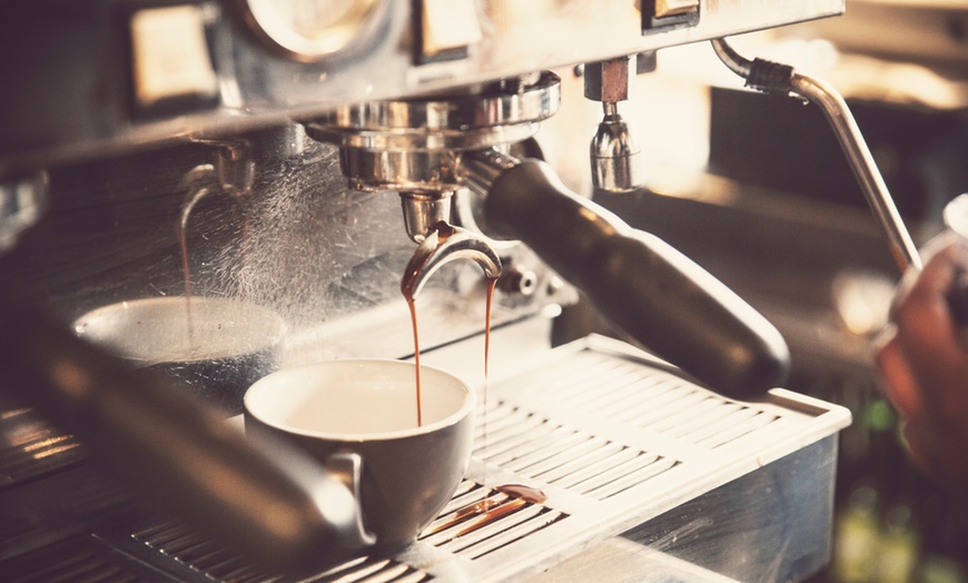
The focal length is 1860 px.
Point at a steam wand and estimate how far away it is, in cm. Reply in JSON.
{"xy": [843, 132], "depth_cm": 78.8}
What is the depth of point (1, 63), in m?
0.53
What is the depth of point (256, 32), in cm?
57.8
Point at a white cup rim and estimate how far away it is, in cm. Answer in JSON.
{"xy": [358, 436], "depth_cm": 68.8}
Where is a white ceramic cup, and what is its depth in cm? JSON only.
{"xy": [374, 435], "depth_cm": 69.1}
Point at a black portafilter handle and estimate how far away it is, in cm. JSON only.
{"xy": [633, 278], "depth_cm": 67.6}
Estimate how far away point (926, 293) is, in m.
0.63
